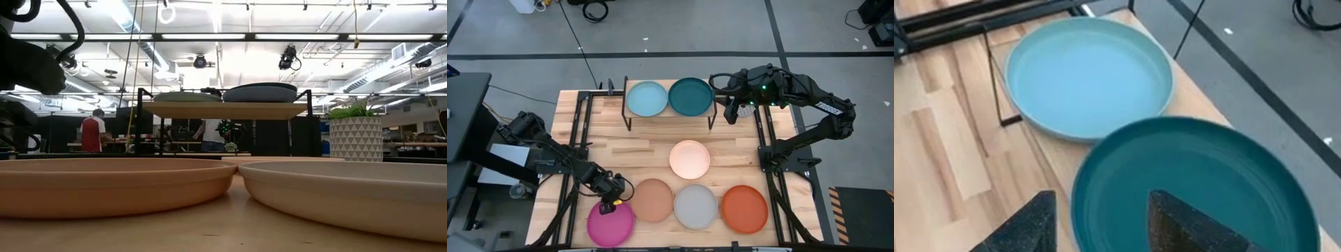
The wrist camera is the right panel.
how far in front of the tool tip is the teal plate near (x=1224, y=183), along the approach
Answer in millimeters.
235
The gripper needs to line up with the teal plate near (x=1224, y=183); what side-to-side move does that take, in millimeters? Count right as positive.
128
